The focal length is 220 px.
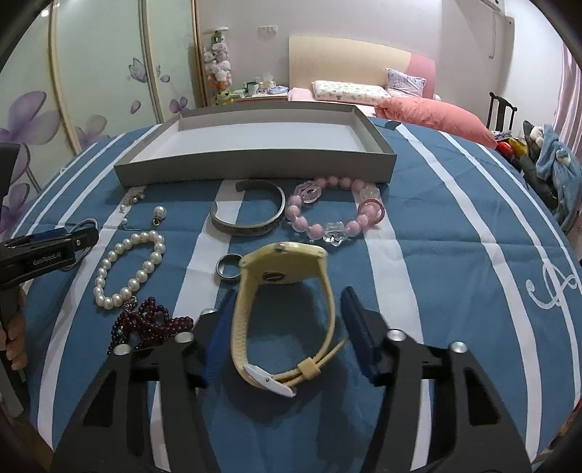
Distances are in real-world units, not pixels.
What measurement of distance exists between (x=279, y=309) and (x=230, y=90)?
233.0cm

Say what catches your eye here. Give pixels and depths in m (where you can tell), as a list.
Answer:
- ring (228,265)
- pink bead bracelet (327,215)
- empty grey tray (254,166): 0.209 m
- pearl bracelet (127,269)
- silver cuff (251,215): 0.187 m
- pearl earring (159,213): 0.179 m

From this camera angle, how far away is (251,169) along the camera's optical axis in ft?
0.698

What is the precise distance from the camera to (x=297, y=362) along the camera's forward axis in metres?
0.107

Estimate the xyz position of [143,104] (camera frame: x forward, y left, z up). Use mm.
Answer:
(1048, 970, 864)

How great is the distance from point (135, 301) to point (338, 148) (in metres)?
0.276

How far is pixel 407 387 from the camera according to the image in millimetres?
48

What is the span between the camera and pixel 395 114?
1.011m

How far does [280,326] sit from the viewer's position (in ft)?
0.401

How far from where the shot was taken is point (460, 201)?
206mm

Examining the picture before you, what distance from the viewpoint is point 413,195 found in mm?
207

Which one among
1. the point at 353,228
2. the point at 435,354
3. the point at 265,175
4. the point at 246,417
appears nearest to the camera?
the point at 435,354

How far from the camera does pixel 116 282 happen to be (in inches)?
5.41

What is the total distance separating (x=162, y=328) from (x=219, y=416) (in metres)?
0.060

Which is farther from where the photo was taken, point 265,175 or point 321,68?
point 321,68

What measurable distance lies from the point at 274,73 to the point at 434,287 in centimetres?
227.7

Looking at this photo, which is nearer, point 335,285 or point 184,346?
point 184,346

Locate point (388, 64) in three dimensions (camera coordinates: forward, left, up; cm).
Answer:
(151.4, -92.2, 161.9)
